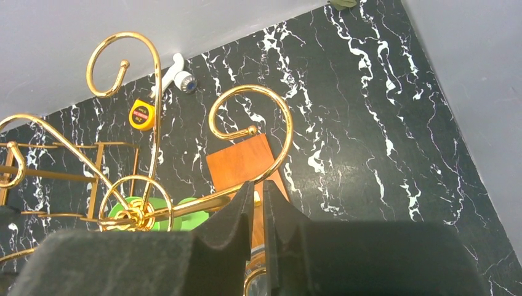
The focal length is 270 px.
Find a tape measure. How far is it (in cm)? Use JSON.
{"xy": [142, 114], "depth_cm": 54.6}
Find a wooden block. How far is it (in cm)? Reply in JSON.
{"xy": [238, 163], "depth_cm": 48.6}
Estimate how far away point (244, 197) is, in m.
0.112
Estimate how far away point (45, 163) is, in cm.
60.6
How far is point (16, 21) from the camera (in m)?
0.391
